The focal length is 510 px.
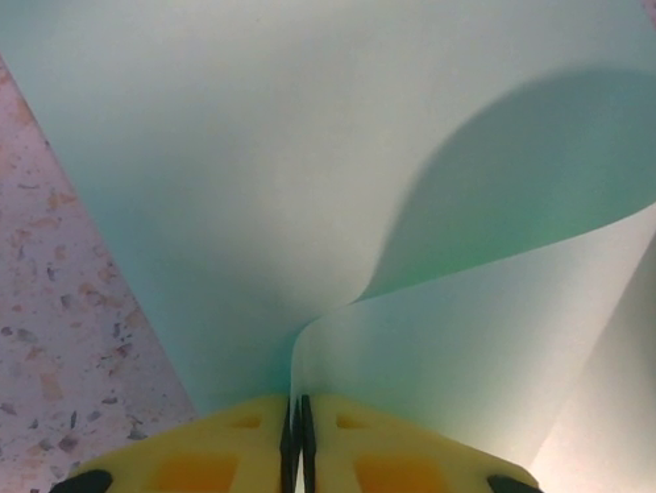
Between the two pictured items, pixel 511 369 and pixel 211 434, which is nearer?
pixel 211 434

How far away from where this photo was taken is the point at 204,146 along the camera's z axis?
8.2 cm

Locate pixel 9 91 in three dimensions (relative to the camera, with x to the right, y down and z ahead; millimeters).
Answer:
(-50, -24, 76)

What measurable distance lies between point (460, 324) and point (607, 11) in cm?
5.8

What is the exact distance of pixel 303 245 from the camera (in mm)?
88

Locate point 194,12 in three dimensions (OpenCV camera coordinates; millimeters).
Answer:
(-21, -36, 77)

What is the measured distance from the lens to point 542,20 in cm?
8.5

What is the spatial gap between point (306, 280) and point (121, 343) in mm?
34

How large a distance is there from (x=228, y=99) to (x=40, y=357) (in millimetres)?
55

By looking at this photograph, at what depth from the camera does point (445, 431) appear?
0.324 ft

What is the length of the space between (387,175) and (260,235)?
2.4 centimetres

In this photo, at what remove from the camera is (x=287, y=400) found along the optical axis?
8.4 centimetres

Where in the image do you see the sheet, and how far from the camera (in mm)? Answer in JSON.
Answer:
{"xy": [304, 111], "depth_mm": 83}

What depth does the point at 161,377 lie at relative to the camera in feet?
0.29

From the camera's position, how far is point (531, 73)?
0.286ft

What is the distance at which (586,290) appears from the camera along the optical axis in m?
0.10
